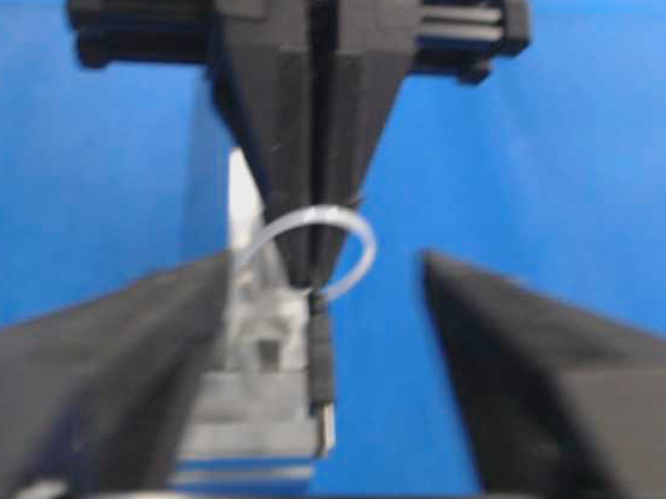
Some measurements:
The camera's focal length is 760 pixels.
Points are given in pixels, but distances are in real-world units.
Query: What's the straight distance from the spot at x=7, y=300 over to the spot at x=211, y=148?
Result: 4.7 inches
Query: What depth would a depth sensor at the camera report for the spot at x=562, y=282?
Result: 13.3 inches
Query: Could you estimate how far the spot at x=211, y=148 is from the camera?
Result: 14.6 inches
Query: I'm trying to figure out if the spot at x=536, y=125 or the spot at x=5, y=239 is closer to the camera. Which?
Result: the spot at x=5, y=239
